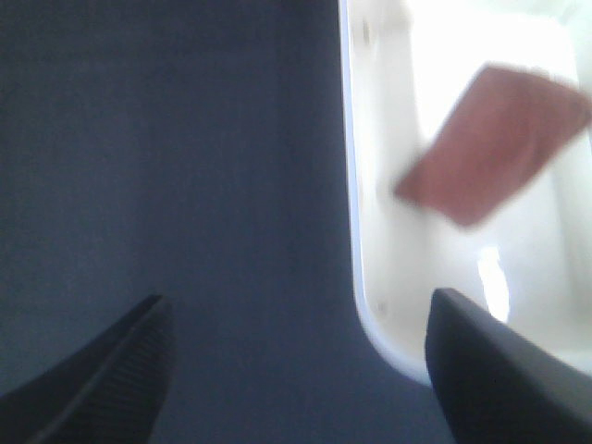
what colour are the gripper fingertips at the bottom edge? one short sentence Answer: The gripper fingertips are black.
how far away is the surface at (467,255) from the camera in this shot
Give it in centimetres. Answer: 44.9 cm
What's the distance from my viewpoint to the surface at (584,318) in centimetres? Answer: 42.6 cm
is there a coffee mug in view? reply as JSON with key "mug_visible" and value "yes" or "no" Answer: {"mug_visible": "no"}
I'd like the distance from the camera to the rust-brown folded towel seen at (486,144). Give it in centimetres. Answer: 44.0 cm
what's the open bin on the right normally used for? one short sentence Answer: It's normally used for holding or storing things.
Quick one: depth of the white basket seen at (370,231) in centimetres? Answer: 46.5 cm
